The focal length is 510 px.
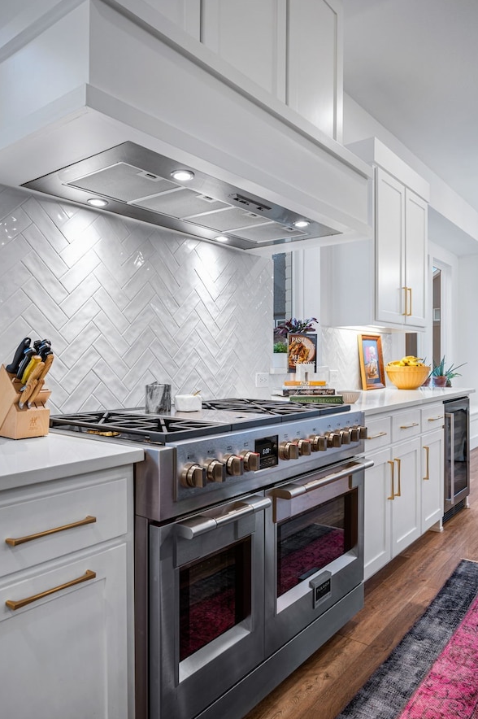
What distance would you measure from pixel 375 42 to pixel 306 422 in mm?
2431

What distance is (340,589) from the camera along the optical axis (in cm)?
206

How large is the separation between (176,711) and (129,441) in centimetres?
70

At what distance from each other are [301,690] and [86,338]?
4.79ft

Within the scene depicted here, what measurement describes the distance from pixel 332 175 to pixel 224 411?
1.11 m

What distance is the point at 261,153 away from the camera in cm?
178

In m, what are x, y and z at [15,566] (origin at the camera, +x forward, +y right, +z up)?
(1.04, -0.46, -0.42)

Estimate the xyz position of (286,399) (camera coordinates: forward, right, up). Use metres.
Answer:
(2.64, 0.24, -0.21)

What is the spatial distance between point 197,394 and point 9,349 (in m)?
0.71

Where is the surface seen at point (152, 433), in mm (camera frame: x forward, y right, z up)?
(1376, -232, -197)

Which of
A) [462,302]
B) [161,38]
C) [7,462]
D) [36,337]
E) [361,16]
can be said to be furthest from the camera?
[462,302]

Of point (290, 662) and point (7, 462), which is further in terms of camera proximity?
point (290, 662)

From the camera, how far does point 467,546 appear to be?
3.17 metres

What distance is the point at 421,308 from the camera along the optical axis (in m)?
4.01

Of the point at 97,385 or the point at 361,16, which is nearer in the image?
the point at 97,385

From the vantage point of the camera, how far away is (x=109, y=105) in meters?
1.25

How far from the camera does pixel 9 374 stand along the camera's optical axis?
4.86 feet

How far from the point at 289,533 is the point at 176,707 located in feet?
2.14

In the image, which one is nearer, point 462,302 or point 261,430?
point 261,430

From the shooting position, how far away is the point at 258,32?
188 cm

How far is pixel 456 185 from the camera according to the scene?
18.1 ft

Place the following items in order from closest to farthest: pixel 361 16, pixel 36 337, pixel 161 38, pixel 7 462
pixel 7 462
pixel 161 38
pixel 36 337
pixel 361 16

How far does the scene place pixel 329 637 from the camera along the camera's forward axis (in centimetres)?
201
